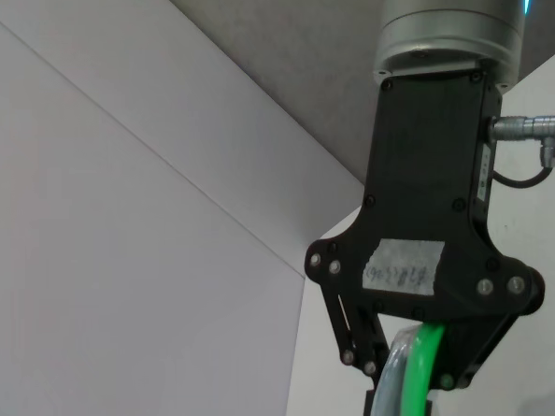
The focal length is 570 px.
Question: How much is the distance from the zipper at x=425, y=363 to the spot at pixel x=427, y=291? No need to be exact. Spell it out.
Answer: Eighteen millimetres

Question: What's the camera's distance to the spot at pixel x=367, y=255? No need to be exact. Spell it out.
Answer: One hundred fifty-two millimetres

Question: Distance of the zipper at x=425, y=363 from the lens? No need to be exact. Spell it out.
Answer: One hundred thirty-four millimetres

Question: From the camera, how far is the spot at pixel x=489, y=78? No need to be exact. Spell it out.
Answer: One hundred forty-six millimetres

